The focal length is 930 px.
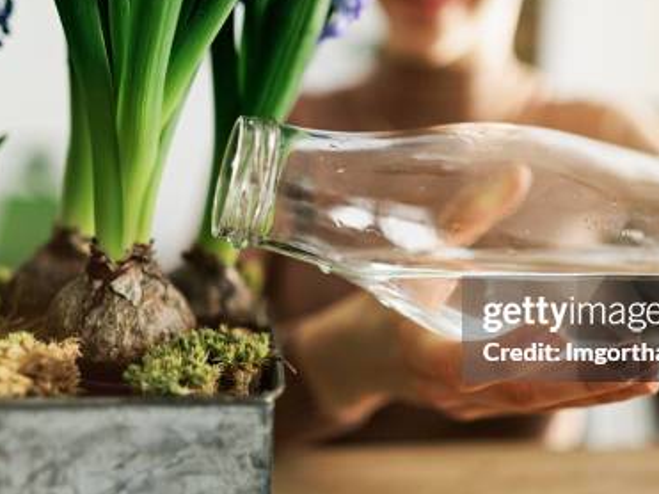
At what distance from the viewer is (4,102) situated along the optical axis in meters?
1.20

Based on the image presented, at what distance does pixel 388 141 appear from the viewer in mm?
425

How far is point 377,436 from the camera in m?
1.11

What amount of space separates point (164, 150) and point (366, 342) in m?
0.43

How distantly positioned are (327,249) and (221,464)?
0.12 metres

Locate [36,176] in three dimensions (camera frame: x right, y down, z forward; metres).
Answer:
(-0.39, -0.09, 1.25)

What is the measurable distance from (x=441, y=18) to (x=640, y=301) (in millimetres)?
594

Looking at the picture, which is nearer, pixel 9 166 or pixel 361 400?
pixel 361 400

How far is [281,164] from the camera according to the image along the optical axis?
15.4 inches

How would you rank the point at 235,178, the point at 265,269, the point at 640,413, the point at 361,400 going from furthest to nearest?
the point at 640,413 → the point at 265,269 → the point at 361,400 → the point at 235,178

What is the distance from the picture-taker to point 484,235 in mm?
434

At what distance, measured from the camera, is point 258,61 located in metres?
0.44

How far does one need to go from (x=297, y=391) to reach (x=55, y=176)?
1.80 feet

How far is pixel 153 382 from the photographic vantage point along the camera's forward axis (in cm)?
32

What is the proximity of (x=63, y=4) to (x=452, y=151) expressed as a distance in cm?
19

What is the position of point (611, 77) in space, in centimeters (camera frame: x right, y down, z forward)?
(56, -34, 182)

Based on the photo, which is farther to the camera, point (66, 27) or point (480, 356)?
point (480, 356)

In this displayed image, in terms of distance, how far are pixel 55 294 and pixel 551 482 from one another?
13.5 inches

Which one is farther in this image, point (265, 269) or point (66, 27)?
point (265, 269)

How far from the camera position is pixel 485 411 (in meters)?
0.50

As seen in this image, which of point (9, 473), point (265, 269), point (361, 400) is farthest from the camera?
point (265, 269)

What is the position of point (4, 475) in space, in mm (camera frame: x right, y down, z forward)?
(-107, 75, 315)

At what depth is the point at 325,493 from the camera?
22.0 inches
